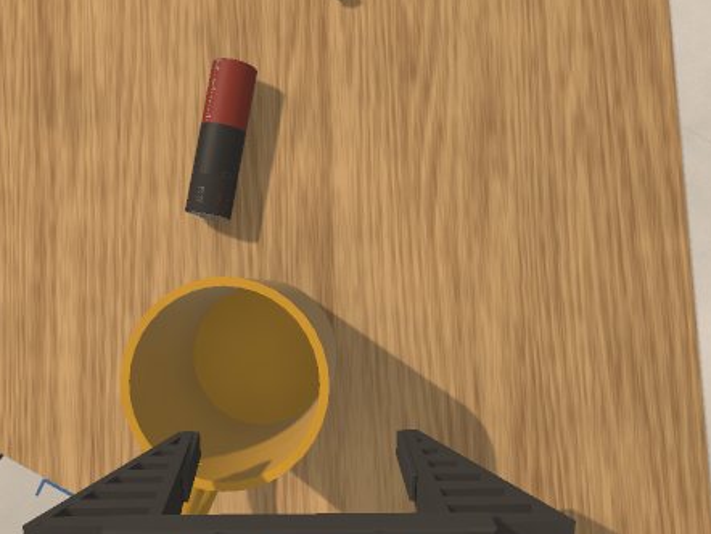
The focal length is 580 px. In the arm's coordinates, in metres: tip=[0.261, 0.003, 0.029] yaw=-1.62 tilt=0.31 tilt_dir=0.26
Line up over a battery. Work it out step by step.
Battery: at (221, 139)
Where the gripper would land: (315, 393)
Offset right in the image ≈ -0.040 m
Offset up in the image ≈ 0.113 m
Image right, in the arm's axes = (cos(yaw), sin(yaw)) = (cos(-1.62), sin(-1.62)) = (-0.049, -0.999)
Image up, in the arm's axes = (-sin(yaw), cos(yaw)) = (0.999, -0.049)
Move = offset right × image right + offset up × image up = -0.040 × (-0.049, -0.999) + 0.113 × (0.999, -0.049) = (0.115, 0.034) m
Target = tip + move = (0.261, 0.003) + (0.115, 0.034) = (0.376, 0.037) m
Distance to move = √(0.115² + 0.034²) = 0.120 m
Lined up to begin with (within 0.02 m)? 0.120 ≥ 0.02, so no
